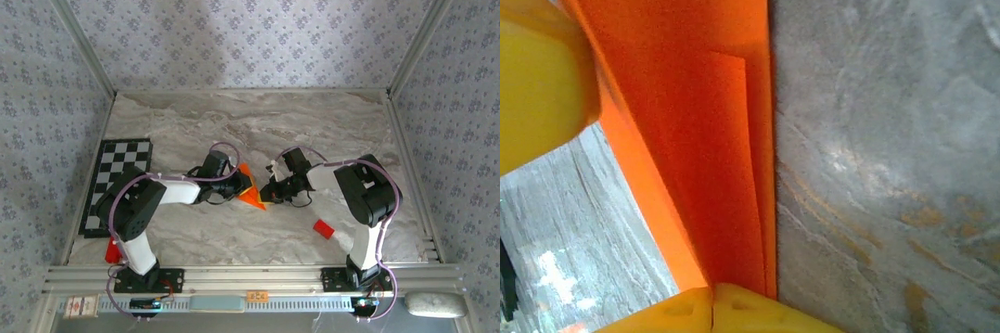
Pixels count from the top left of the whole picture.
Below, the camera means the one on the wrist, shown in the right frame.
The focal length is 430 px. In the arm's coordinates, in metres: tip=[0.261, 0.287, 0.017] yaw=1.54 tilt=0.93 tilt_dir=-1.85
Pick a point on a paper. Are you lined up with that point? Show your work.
Paper: at (685, 50)
Spot straight below the gripper: (731, 298)
Gap right in the picture: about -0.002 m
Gap up in the picture: about 0.055 m
Picture right, in the arm's axes = (cos(yaw), sin(yaw)) = (cos(1.54), sin(1.54)) = (0.031, 1.000)
Picture up, in the arm's axes = (-sin(yaw), cos(yaw)) = (-1.000, 0.031)
Move = gap right * picture right + gap up * picture up = -0.002 * (0.031, 1.000) + 0.055 * (-1.000, 0.031) = (-0.055, 0.000) m
New position = tip + move = (0.261, 0.287) + (-0.055, 0.000) = (0.206, 0.287) m
Distance to move = sqrt((-0.055)^2 + 0.000^2) = 0.055 m
Lined up (within 0.02 m)? 0.055 >= 0.02, so no
